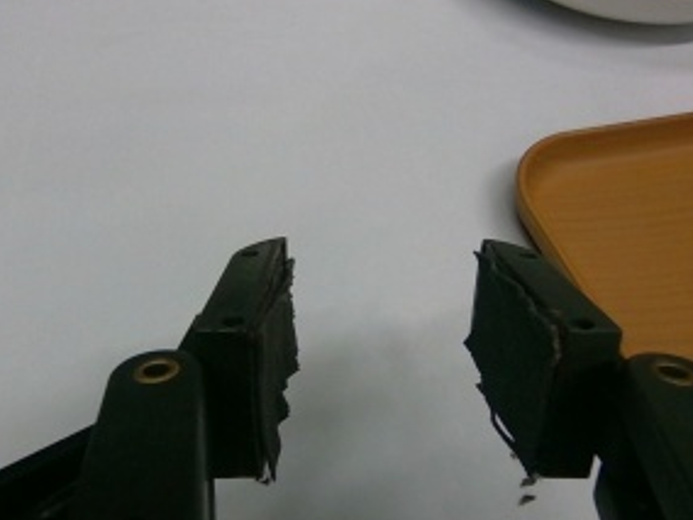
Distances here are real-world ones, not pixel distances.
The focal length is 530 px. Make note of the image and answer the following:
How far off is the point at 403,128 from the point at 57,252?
0.471 ft

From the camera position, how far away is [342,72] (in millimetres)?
252

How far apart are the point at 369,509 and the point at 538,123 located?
0.582 ft

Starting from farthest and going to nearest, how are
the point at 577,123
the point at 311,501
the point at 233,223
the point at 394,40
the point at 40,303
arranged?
1. the point at 394,40
2. the point at 577,123
3. the point at 233,223
4. the point at 40,303
5. the point at 311,501

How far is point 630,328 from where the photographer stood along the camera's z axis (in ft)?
0.55

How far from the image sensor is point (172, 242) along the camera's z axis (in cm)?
18.4

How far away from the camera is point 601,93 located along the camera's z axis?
25.1 centimetres

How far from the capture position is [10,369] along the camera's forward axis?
152mm

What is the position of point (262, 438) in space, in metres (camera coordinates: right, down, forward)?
(-0.013, 0.026, 0.078)

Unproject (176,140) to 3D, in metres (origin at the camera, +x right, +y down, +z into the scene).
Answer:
(-0.070, -0.049, 0.218)

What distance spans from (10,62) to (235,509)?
0.771 feet

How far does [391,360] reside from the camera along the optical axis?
0.16m

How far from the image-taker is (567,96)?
24.8cm

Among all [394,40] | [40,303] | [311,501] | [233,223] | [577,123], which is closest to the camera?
[311,501]

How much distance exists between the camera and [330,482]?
0.14 meters

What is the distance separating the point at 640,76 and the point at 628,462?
0.816 feet

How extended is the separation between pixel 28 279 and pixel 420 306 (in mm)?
130

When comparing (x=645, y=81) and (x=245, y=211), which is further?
(x=645, y=81)

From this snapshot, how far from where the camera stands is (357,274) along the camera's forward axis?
0.587 feet

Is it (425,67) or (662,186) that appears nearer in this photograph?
(662,186)

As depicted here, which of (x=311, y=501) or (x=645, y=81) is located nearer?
(x=311, y=501)

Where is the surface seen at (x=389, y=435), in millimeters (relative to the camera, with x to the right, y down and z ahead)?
(12, 48, 145)

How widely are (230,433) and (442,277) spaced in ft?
0.38
